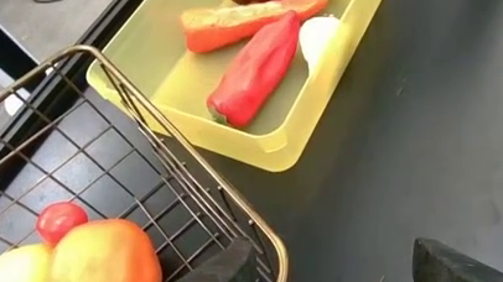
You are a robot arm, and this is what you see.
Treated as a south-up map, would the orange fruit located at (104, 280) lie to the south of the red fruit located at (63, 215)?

no

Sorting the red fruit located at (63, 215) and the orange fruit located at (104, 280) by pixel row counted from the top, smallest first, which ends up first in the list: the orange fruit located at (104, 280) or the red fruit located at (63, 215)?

the red fruit

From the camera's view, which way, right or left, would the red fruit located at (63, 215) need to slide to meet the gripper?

right

